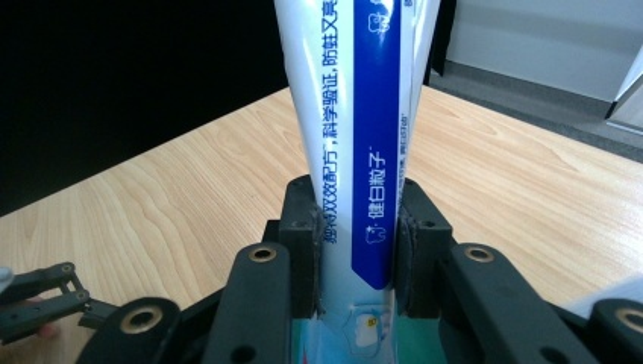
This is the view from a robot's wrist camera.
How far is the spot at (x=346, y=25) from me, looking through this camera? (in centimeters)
about 6.9 cm
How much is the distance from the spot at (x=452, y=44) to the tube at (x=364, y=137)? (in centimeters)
about 173.5 cm
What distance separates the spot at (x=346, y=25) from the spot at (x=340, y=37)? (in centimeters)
about 0.3 cm
